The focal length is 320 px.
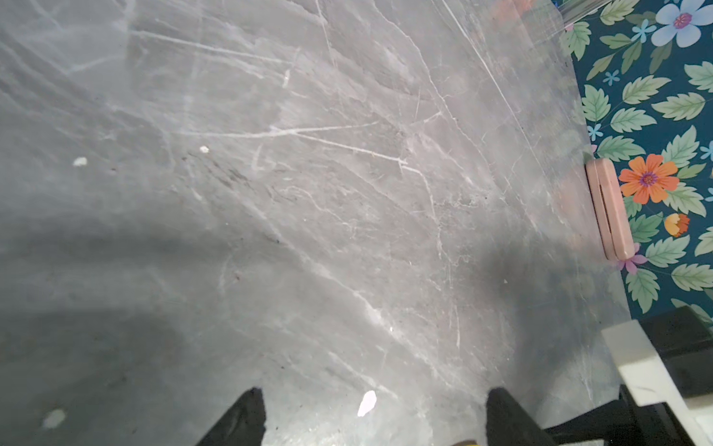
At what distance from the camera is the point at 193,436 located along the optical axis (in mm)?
120

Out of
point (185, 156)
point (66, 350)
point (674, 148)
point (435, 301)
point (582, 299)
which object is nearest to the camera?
point (66, 350)

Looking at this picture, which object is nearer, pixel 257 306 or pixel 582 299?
pixel 257 306

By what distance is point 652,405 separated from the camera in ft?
0.657

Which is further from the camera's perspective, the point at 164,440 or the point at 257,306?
the point at 257,306

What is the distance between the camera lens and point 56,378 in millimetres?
102

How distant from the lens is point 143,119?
130 millimetres

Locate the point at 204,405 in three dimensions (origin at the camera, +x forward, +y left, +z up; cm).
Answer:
(12.4, 5.5, -6.3)

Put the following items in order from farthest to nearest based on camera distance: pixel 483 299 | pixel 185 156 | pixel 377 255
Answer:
1. pixel 483 299
2. pixel 377 255
3. pixel 185 156

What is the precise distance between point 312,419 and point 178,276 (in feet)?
0.270

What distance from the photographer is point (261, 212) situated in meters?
0.152

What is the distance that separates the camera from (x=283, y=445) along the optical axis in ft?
0.453

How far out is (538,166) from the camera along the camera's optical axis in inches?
15.36

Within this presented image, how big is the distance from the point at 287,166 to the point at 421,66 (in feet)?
0.524

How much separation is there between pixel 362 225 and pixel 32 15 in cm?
14.8

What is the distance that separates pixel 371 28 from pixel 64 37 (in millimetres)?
170

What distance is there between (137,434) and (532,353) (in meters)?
0.300

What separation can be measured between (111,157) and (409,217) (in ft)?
0.510

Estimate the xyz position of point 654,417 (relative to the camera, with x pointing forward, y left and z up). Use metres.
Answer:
(0.194, -0.192, -0.116)

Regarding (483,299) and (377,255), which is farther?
(483,299)

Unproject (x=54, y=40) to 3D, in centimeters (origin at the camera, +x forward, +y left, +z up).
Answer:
(11.8, 10.2, 5.8)

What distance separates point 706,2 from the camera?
20.51 inches

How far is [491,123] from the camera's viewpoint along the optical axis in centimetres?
32.6
